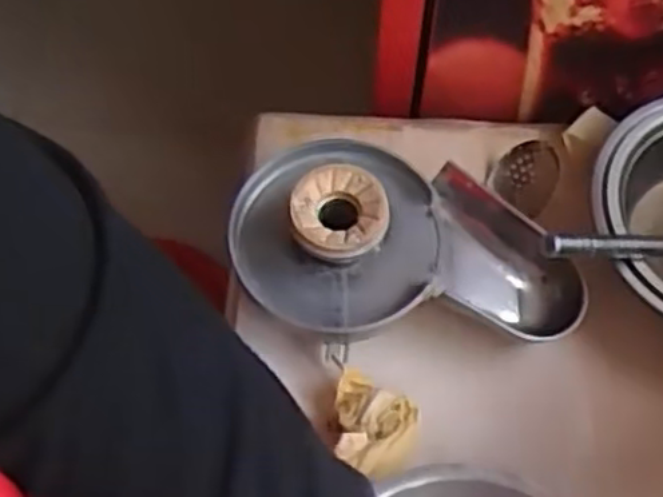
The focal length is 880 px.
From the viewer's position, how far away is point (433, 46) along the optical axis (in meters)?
1.11

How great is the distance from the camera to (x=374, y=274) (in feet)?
3.30

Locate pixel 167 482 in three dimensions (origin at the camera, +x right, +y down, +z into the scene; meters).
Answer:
(-0.052, 0.074, 0.279)

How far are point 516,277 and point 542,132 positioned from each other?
20.5 cm

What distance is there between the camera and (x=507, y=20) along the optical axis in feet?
3.46

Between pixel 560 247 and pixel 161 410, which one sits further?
pixel 560 247

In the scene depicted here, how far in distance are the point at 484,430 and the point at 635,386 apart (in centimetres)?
20.8

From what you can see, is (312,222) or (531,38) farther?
(531,38)

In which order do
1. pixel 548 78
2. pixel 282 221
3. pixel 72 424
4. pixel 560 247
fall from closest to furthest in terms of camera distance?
pixel 72 424 → pixel 560 247 → pixel 282 221 → pixel 548 78

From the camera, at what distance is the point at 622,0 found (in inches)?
39.16

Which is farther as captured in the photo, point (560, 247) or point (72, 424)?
point (560, 247)

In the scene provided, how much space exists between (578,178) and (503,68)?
6.64 inches

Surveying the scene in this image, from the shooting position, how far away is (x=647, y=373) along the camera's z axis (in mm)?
1051

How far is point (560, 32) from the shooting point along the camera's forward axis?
41.34 inches

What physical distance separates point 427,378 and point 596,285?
24.5 centimetres

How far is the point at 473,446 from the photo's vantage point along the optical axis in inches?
38.84

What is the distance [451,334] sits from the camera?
102.2 cm

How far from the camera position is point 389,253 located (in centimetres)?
101.5

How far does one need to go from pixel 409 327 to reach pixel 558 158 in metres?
0.29

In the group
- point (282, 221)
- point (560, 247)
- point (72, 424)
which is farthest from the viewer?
point (282, 221)

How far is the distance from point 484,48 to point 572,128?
0.15 meters

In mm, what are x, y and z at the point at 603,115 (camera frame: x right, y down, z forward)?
(344, -168, 1105)

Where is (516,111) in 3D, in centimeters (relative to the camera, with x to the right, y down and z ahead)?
(24.6, -18.2, 116.2)
